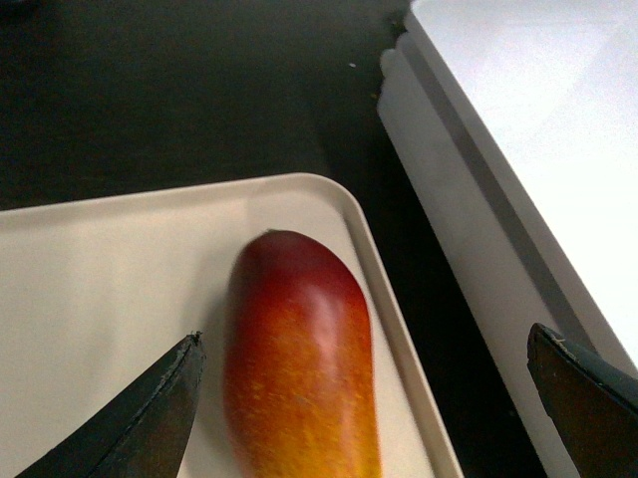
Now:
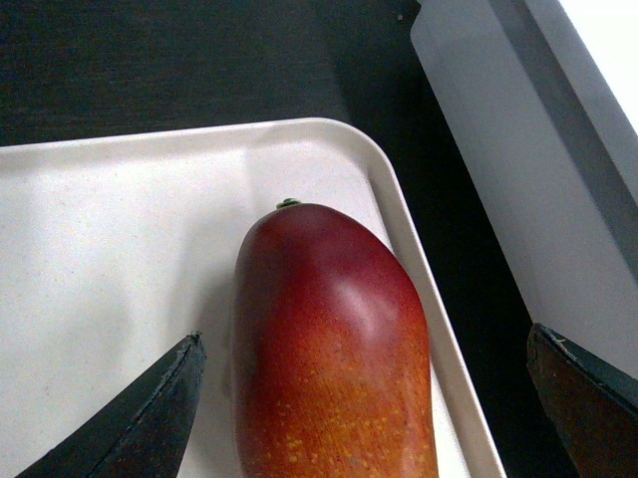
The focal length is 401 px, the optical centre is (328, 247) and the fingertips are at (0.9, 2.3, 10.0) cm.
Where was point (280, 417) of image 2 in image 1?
[248, 369]
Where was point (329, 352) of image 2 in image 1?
[285, 325]
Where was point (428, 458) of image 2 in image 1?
[359, 405]
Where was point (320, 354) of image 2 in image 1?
[279, 326]
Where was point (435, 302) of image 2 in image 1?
[389, 300]
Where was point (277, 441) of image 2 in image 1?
[245, 385]
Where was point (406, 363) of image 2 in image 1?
[344, 335]
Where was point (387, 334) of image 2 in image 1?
[331, 315]
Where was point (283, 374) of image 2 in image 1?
[252, 340]
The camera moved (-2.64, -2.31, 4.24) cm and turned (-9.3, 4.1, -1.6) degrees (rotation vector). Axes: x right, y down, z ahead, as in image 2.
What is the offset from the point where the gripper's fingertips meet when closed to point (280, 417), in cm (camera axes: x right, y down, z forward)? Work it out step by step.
Same point in image 1: (248, 369)
Lens distortion: small
Without the rotation = (248, 369) rotated by (9.3, -4.1, 1.6) degrees = (219, 299)
Parallax in y = 299 - 417 = -118 px
Pixels from centre = 299 - 247 = 52 px
Depth = (focal length * move down - pixels from centre * move ahead) / parallax = (401 * (-2.31) - 52 * 4.24) / (-118) = (-926.31 - 220.48) / (-118) = -1146.79 / (-118) = 9.7 cm
Right of the camera = (x - centre x) * depth / focal length = (280 - 328) * 9.7 / 401 = -1.2 cm
Down from the camera = (y - centre y) * depth / focal length = (417 - 247) * 9.7 / 401 = 4.1 cm
Offset = (right, down, depth) - fingertips = (-1.2, 4.1, 9.7) - (0.9, 2.3, 10.0) = (-2.1, 1.8, -0.3) cm
Between the fingers? maybe
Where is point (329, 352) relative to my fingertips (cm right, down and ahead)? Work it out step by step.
Same point in image 1: (285, 325)
Lens distortion: small
Without the rotation = (285, 325) rotated by (9.3, -4.1, 1.6) degrees = (255, 258)
Parallax in y = 258 - 352 = -94 px
Pixels from centre = 258 - 247 = 11 px
Depth = (focal length * move down - pixels from centre * move ahead) / parallax = (401 * (-2.31) - 11 * 4.24) / (-94) = (-926.31 - 46.64) / (-94) = -972.95 / (-94) = 10.4 cm
Right of the camera = (x - centre x) * depth / focal length = (329 - 328) * 10.4 / 401 = 0.0 cm
Down from the camera = (y - centre y) * depth / focal length = (352 - 247) * 10.4 / 401 = 2.7 cm
Offset = (right, down, depth) - fingertips = (0.0, 2.7, 10.4) - (0.9, 2.3, 10.0) = (-0.9, 0.4, 0.4) cm
Between the fingers? yes
